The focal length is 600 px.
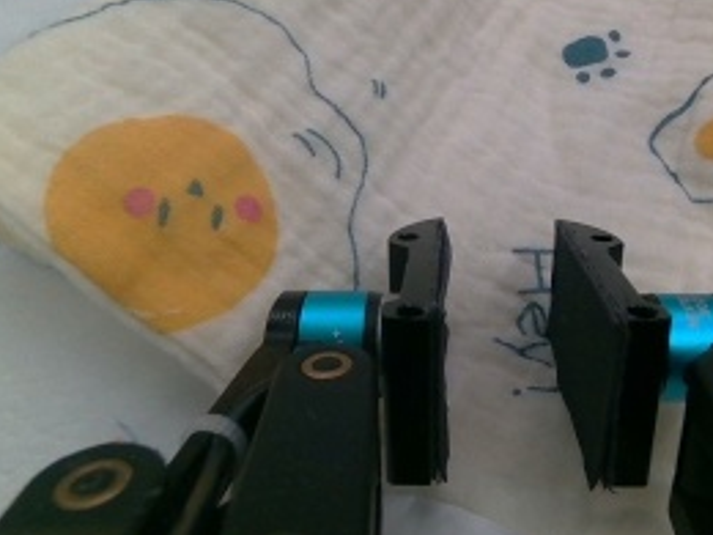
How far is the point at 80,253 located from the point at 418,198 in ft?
0.182

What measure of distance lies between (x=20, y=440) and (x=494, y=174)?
0.094 metres

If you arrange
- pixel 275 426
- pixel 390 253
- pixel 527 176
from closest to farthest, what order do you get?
pixel 275 426 → pixel 390 253 → pixel 527 176

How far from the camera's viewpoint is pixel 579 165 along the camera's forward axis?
113 millimetres

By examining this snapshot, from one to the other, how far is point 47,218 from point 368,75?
2.40 inches

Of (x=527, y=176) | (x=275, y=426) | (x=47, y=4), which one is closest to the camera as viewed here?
(x=275, y=426)

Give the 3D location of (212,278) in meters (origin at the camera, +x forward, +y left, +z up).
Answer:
(0.093, 0.021, -0.002)

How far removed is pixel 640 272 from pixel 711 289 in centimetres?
1.2

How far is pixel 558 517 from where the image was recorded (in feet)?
0.307

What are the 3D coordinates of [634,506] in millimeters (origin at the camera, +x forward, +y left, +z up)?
(82, -40, -35)

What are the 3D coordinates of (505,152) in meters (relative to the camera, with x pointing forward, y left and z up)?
(0.116, -0.030, 0.023)

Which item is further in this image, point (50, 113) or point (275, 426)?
point (50, 113)

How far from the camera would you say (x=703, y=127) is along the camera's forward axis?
11.0 centimetres

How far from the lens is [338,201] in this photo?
103 millimetres

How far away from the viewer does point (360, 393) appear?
6.5cm

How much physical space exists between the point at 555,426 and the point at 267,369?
0.044 metres

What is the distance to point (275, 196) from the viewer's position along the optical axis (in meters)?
0.098

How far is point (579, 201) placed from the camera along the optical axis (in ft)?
0.355

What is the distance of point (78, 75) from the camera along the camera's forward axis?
11.2 centimetres

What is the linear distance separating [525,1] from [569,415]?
106 millimetres

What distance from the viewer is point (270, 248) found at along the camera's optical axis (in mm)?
96

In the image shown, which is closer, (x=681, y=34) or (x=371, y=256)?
(x=371, y=256)

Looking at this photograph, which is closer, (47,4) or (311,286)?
(311,286)
